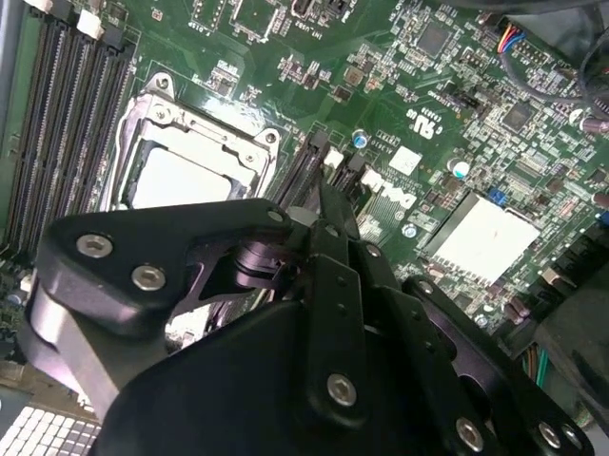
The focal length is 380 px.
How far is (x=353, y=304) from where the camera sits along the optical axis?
0.091 metres

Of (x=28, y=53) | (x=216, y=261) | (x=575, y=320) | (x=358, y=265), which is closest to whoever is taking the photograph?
(x=216, y=261)

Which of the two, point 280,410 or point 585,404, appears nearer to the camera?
point 280,410

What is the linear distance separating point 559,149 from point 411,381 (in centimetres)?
17.4

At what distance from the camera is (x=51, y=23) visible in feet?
0.514

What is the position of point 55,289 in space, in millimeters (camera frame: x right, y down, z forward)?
(-45, 12, 68)

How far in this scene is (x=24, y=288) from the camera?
0.688 ft

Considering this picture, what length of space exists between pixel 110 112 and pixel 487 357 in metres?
0.186

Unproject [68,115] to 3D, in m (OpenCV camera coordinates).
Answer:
(-0.112, -0.053, 0.179)

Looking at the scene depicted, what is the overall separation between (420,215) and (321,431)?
0.166 metres

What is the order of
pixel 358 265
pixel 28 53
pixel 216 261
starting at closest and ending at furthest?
pixel 216 261 → pixel 358 265 → pixel 28 53

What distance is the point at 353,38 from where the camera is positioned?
16.7cm

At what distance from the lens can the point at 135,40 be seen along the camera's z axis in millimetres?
166

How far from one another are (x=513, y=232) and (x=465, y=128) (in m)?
0.065

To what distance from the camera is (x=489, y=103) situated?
18.1 centimetres

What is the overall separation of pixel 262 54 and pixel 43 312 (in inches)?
5.49

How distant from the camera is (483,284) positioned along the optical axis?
9.19 inches

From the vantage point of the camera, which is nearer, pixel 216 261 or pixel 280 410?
pixel 280 410

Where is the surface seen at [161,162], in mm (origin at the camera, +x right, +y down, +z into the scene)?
(-70, -31, 186)

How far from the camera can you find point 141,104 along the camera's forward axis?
17.6 cm

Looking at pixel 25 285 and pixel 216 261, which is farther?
pixel 25 285

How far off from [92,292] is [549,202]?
0.224m

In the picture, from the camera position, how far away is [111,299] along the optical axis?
0.066 metres
